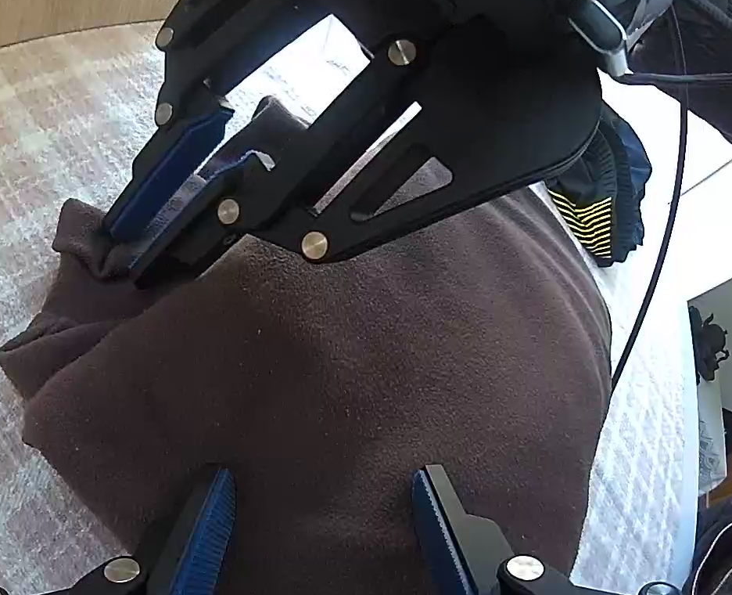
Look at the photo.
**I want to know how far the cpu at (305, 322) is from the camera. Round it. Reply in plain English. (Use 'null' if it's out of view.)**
null

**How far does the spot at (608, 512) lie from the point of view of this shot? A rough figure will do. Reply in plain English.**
It's about 289 mm away.

